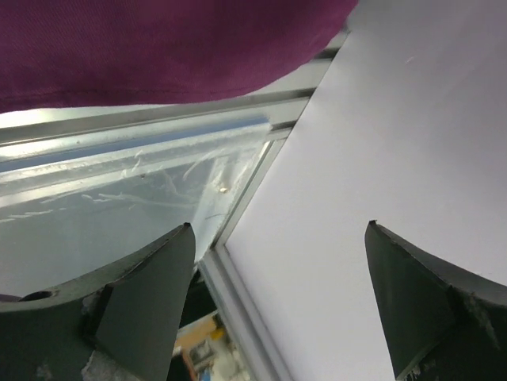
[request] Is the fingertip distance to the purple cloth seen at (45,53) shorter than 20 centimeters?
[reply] yes
